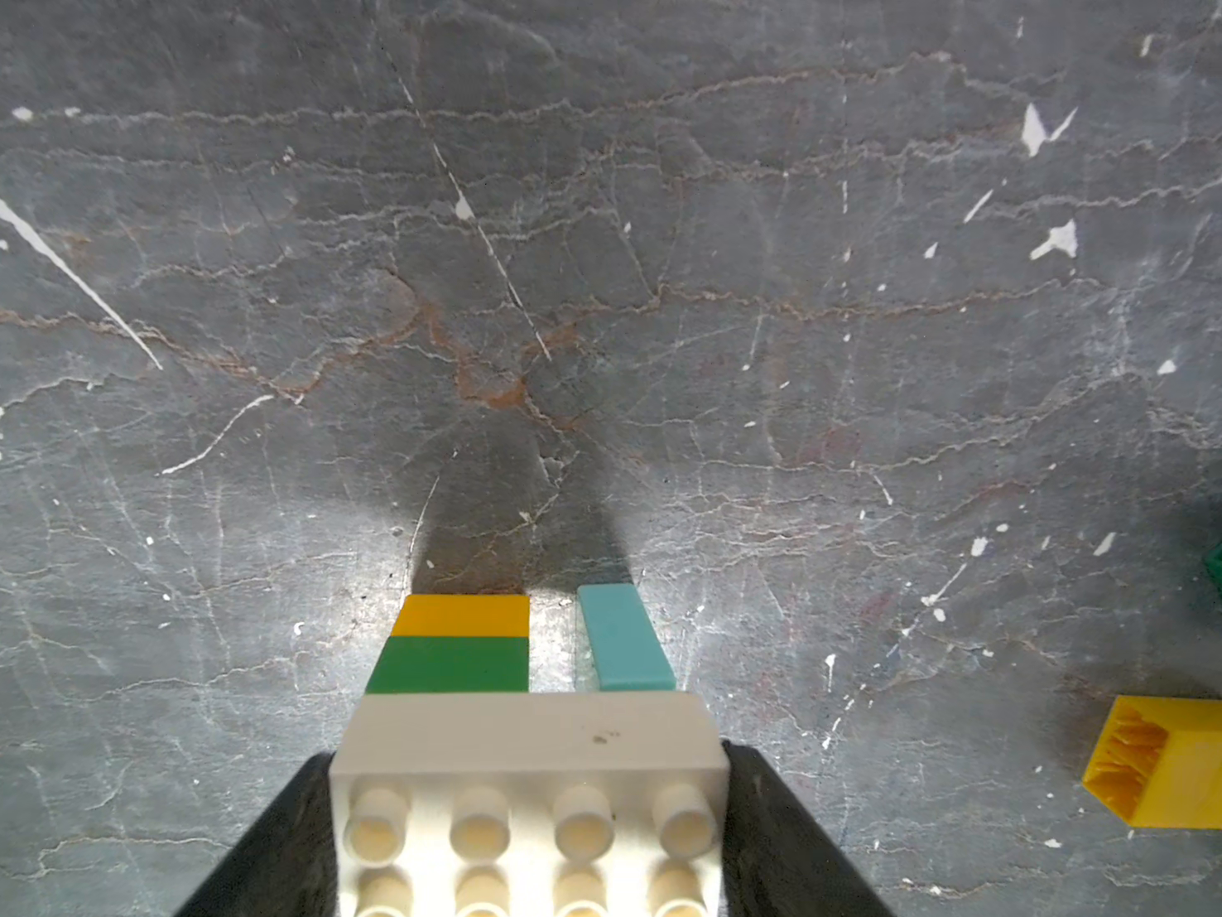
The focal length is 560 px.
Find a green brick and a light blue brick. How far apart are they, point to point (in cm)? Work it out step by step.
Green brick: pixel (425, 664), depth ≈ 11.5 cm
Light blue brick: pixel (629, 660), depth ≈ 11.7 cm
Difference across the image ≈ 4.2 cm
Depth difference = 11.7 - 11.5 = 0.2 cm
Straight-line distance = √(difference across the image² + depth difference²) = √(4.2² + 0.2²) = 4.2 cm
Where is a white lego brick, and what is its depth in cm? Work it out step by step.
Location: (497, 768)
Edge pixels: (333, 823), (722, 819)
Apparent size = √((722 - 333)² + (823 - 819)²) = 389 px
Actual size ≈ 5.9 cm
Distance = focal length × actual size / apparent size = 560 × 5.9 / 389 = 8.5 cm
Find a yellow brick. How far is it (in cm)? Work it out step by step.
Location: (492, 615)
Edge pixels: (400, 614), (529, 616)
Apparent size = √((529 - 400)² + (616 - 614)²) = 129 px
Actual size ≈ 3.1 cm
Distance = focal length × actual size / apparent size = 560 × 3.1 / 129 = 13.5 cm
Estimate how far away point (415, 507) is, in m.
0.14
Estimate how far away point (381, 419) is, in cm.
13.2
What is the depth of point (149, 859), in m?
0.16
